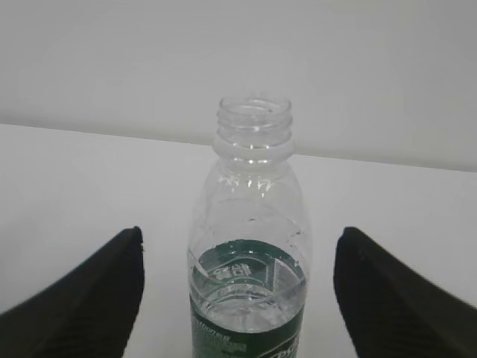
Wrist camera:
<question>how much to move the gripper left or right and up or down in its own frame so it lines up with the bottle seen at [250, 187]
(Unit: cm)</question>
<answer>The gripper should go 1.9 cm right and 11.1 cm down.</answer>
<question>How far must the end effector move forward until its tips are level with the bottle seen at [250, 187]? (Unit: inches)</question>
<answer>Around 9.8 in forward.</answer>
